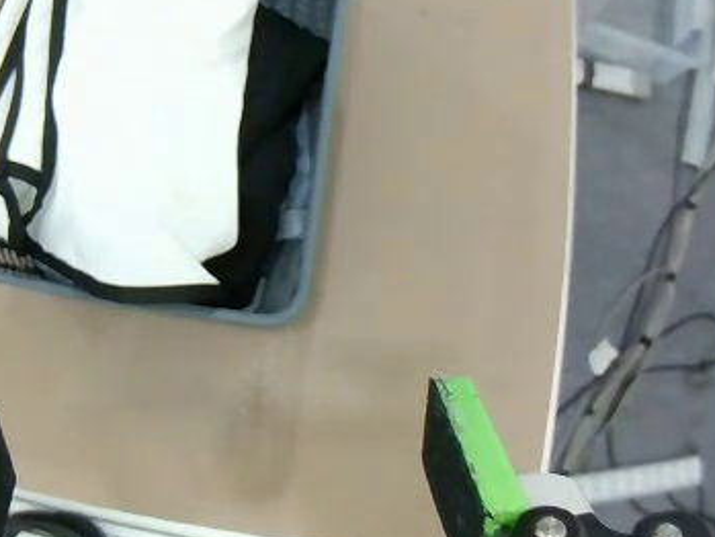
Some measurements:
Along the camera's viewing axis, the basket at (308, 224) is 426 millimetres out.
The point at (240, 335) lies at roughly 536 millimetres from the camera.
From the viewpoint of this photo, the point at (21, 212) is 390 millimetres away.
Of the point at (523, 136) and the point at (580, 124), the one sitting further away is the point at (580, 124).
